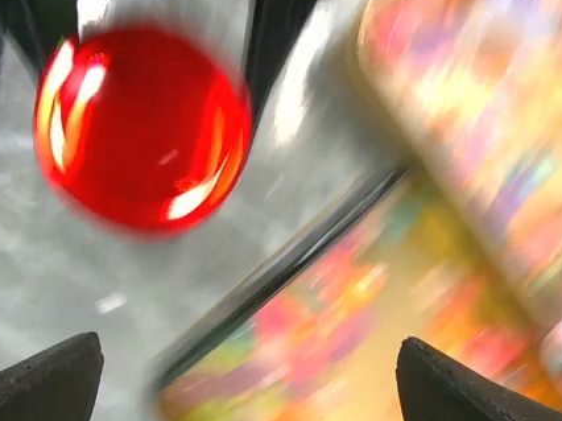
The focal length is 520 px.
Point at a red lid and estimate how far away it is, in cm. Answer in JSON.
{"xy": [141, 122], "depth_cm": 15.0}
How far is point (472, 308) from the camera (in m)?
0.29
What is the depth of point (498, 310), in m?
0.29
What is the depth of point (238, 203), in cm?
27.8
